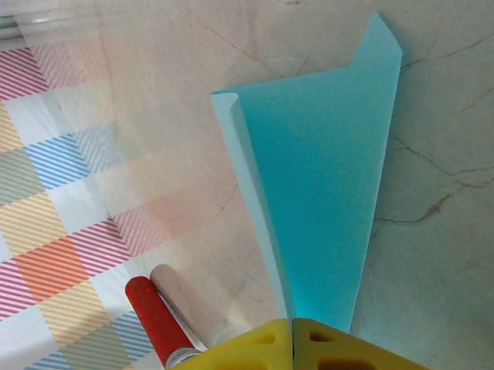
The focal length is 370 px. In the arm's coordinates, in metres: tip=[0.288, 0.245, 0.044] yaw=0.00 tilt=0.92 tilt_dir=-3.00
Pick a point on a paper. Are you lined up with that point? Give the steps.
Paper: pixel (306, 137)
Where the gripper would land if lowered vertically: (382, 280)
Error right in the image ≈ -0.022 m
Error up in the image ≈ 0.041 m
Image right, in the arm's axes = (cos(yaw), sin(yaw)) = (cos(0.00), sin(0.00)) = (1.000, 0.000)
Image up, in the arm's axes = (-sin(yaw), cos(yaw)) = (0.000, 1.000)
Move = error right × image right + error up × image up = -0.022 × (1.000, 0.000) + 0.041 × (0.000, 1.000) = (-0.022, 0.041) m
New position = tip + move = (0.288, 0.245) + (-0.022, 0.041) = (0.266, 0.286) m
Distance to move = √((-0.022)² + 0.041²) = 0.047 m
Lined up (within 0.02 m)? 0.047 ≥ 0.02, so no
